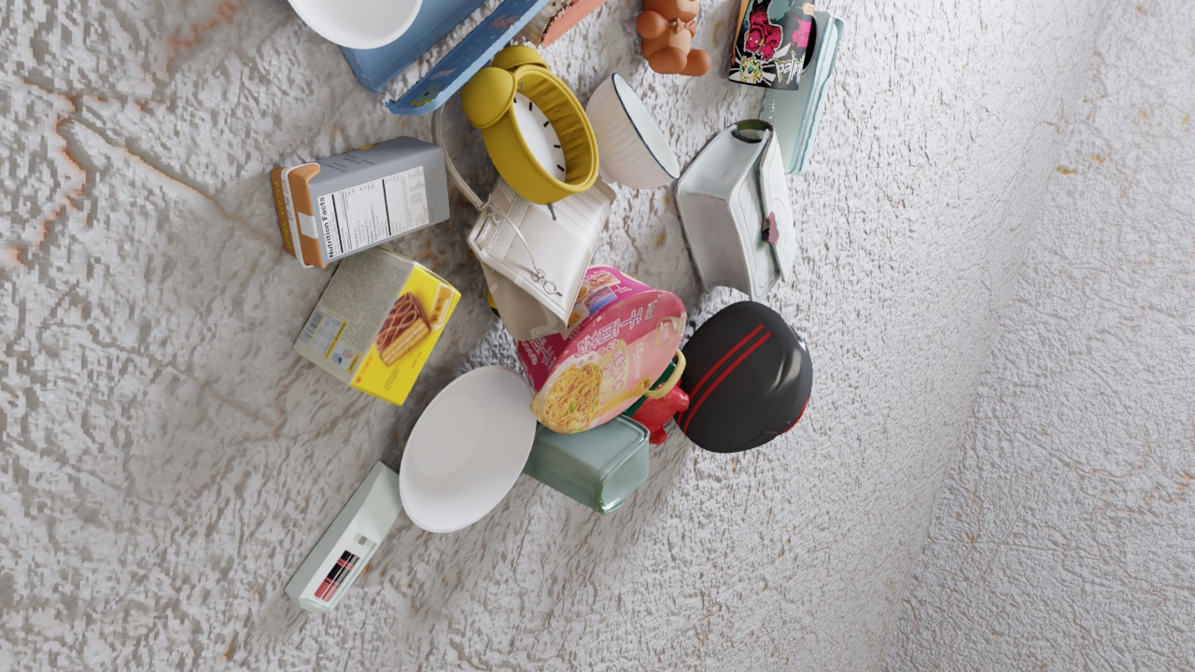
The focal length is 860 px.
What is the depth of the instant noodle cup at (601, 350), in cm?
84.9
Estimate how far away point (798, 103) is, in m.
1.044
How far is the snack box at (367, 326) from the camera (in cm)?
68.3
